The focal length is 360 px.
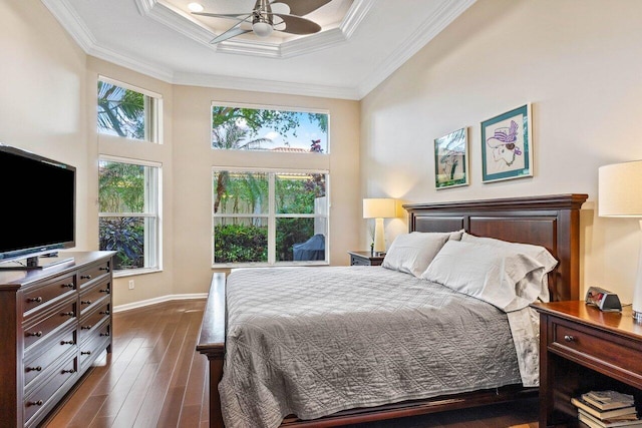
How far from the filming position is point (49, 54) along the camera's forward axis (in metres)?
3.31

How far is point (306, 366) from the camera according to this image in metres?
1.76

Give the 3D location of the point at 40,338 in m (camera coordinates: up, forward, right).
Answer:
(-0.68, 2.00, -1.54)

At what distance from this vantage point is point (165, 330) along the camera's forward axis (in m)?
3.81

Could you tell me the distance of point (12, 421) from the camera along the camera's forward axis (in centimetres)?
175

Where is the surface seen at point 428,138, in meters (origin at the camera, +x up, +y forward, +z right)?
(0.78, 3.80, 1.12)

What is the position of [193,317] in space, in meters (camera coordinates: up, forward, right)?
(-1.22, 4.29, -1.51)

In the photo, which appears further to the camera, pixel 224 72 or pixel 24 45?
pixel 224 72

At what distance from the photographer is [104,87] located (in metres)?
4.45

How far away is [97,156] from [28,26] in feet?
5.28

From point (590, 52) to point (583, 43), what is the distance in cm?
9

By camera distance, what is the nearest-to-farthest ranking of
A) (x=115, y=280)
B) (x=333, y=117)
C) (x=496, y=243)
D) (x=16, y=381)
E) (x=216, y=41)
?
(x=16, y=381) → (x=496, y=243) → (x=216, y=41) → (x=115, y=280) → (x=333, y=117)

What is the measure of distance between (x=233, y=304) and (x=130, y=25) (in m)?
3.30

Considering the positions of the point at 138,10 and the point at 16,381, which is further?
the point at 138,10

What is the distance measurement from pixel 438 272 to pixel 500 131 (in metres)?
1.19

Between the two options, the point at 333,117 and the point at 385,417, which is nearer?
the point at 385,417

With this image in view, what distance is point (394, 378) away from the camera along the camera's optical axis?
188 centimetres

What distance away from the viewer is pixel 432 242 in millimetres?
3076

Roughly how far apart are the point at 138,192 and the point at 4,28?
2.45 meters

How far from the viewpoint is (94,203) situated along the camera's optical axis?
429 centimetres

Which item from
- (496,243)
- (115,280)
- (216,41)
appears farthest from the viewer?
(115,280)

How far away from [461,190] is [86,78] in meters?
4.26

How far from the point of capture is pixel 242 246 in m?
5.46
